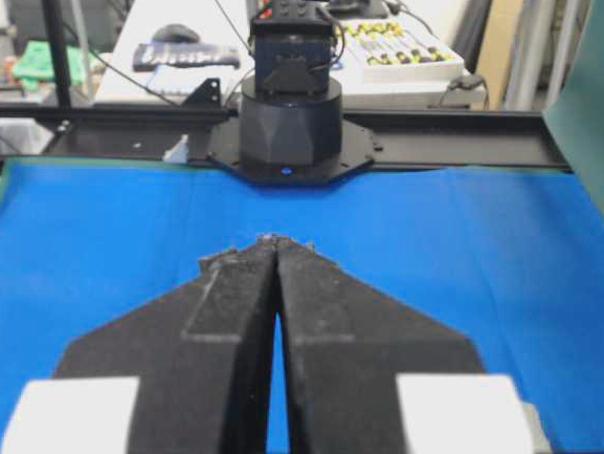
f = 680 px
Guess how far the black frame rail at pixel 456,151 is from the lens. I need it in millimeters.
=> approximately 896 mm
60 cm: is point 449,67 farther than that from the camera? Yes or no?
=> yes
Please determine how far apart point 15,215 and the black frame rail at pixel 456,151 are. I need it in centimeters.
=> approximately 54.5 cm
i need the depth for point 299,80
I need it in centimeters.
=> approximately 76.7 cm
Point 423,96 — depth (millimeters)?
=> approximately 1228 mm
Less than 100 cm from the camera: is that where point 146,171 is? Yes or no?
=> yes
